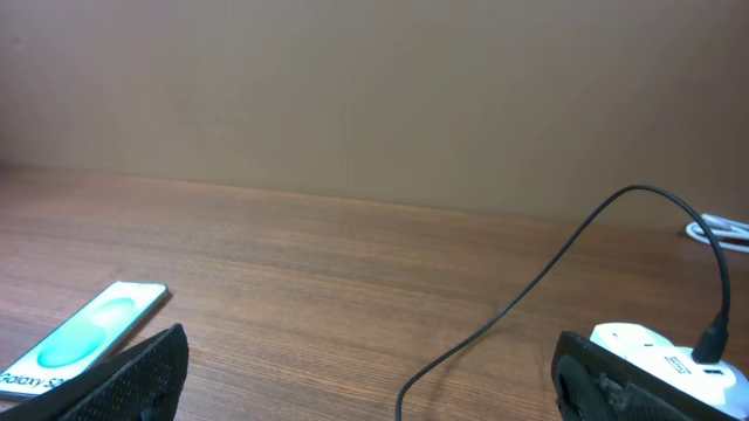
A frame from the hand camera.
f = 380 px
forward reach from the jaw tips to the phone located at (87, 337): 189 mm.
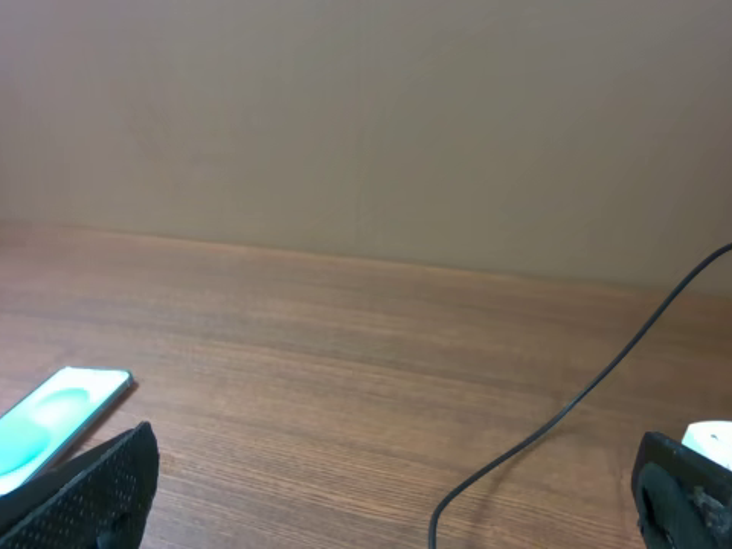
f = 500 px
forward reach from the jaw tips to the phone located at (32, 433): 196 mm.
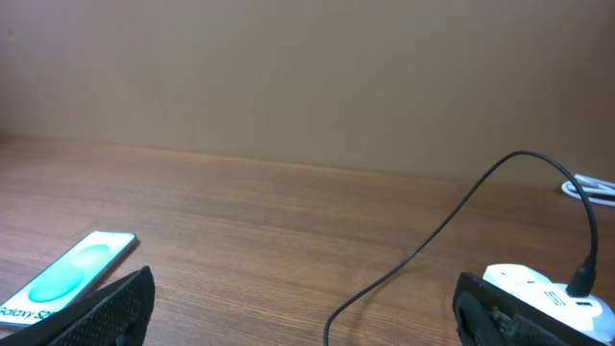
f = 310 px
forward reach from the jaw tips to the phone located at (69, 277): 189 mm.
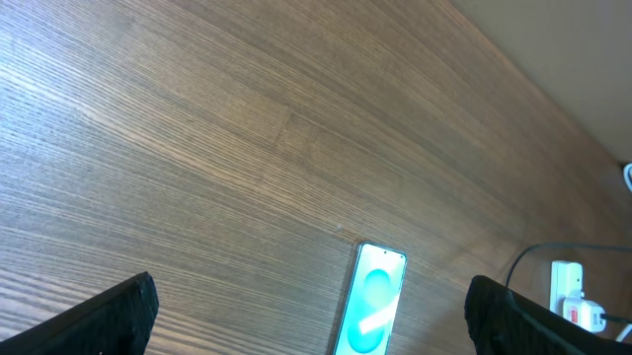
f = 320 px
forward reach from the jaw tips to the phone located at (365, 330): 177 mm.
